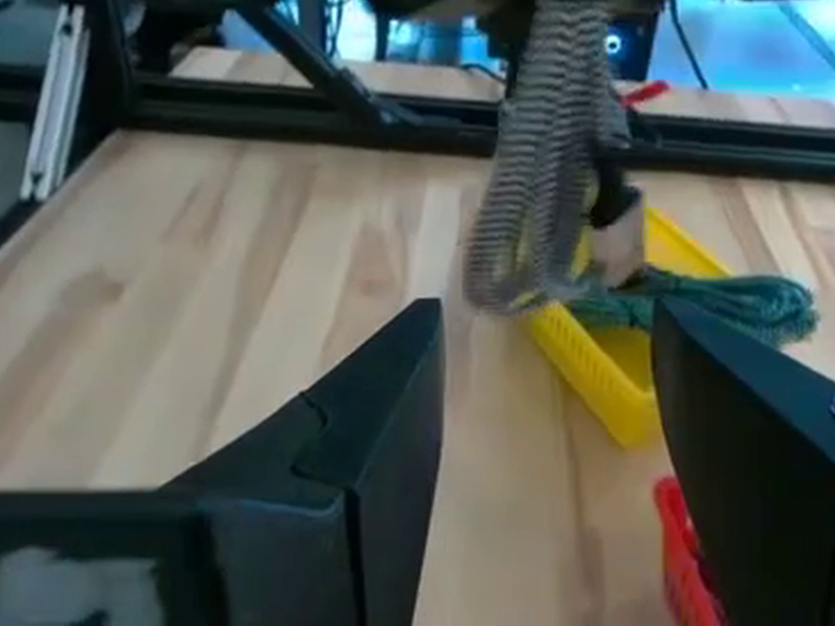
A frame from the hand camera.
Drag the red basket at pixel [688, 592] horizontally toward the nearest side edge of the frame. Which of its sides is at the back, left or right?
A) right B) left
B)

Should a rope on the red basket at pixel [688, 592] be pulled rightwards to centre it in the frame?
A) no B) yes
A)

